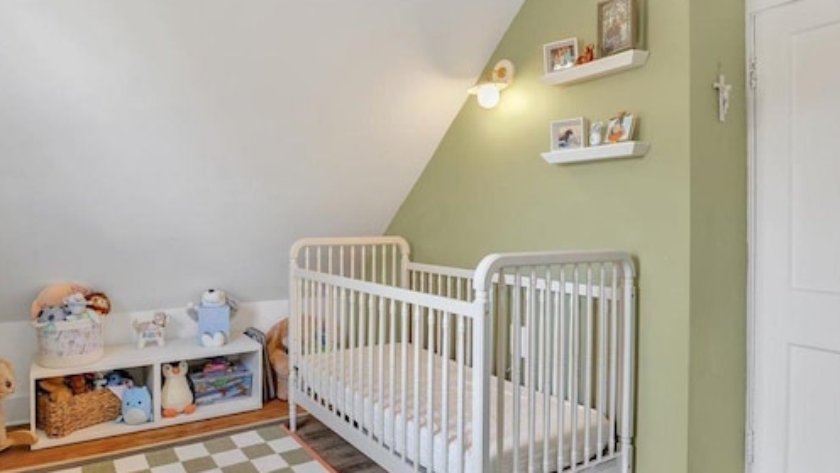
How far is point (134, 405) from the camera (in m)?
2.913
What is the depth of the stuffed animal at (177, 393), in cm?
304.1
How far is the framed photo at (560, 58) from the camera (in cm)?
218.2
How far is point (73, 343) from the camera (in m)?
2.812
